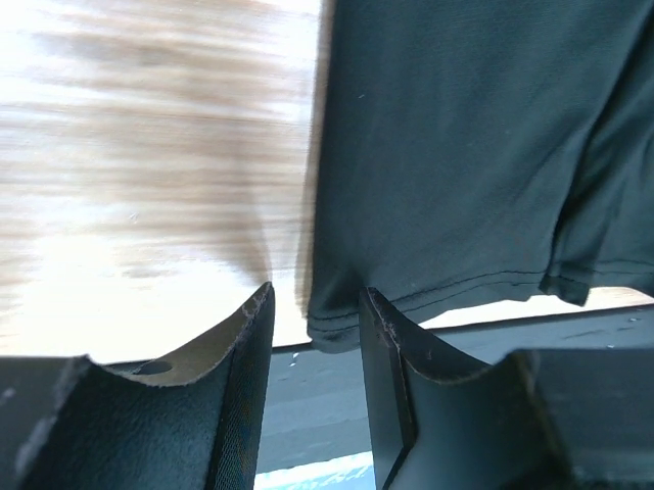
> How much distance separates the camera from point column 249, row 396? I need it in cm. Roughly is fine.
10
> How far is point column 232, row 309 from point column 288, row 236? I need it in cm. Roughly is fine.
4
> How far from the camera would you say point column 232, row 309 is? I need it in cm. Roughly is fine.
15
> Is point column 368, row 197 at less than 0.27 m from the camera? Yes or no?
yes
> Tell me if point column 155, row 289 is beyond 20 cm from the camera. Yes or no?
no
